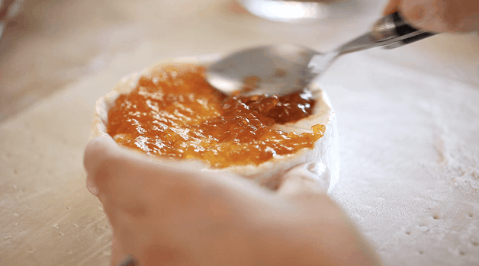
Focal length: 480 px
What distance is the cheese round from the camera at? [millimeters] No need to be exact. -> 202
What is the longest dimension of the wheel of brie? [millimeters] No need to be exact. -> 115
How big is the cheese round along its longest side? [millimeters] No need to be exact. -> 113
